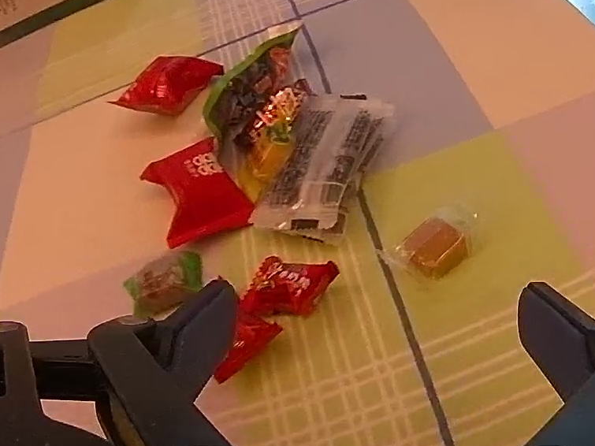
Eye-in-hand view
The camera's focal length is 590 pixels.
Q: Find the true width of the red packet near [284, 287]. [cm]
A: 2.2
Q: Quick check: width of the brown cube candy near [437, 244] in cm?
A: 2.5
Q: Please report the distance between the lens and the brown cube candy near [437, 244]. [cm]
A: 24.9
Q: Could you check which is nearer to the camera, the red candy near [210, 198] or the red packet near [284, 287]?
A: red packet
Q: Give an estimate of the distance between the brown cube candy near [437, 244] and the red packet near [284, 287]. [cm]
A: 6.7
